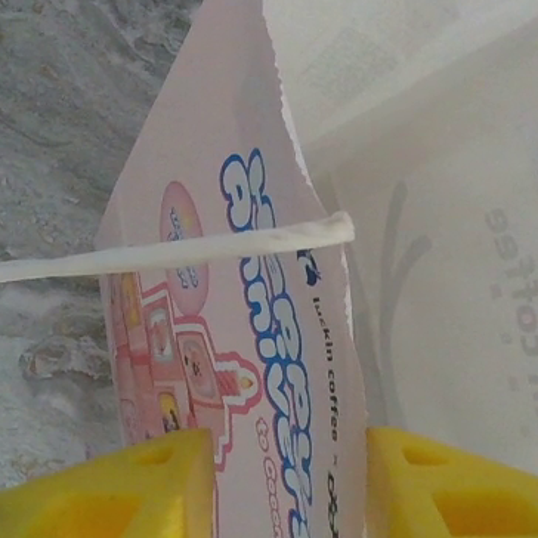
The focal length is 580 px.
Give me the side offset to the paper bag at (509, 257), measured from the fingertips. Use centimetres. Answer: Right 7.6 cm.
How much more forward travel do the fingers need to be level with the paper bag at (509, 257), in centimetres? Answer: Around 10.9 cm.
